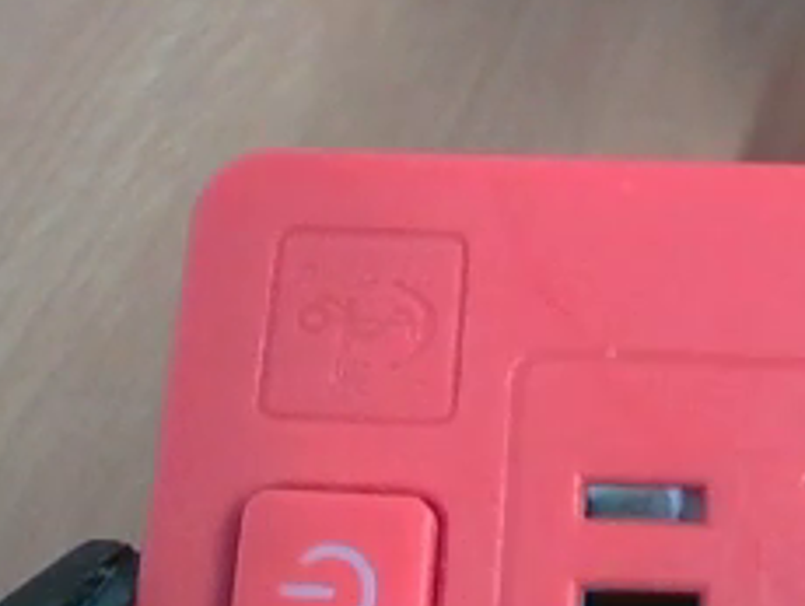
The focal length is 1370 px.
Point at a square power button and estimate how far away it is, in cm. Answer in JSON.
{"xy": [334, 565], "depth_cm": 8.3}
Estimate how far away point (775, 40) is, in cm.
30.4
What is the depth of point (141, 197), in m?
0.29
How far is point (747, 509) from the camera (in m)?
0.09
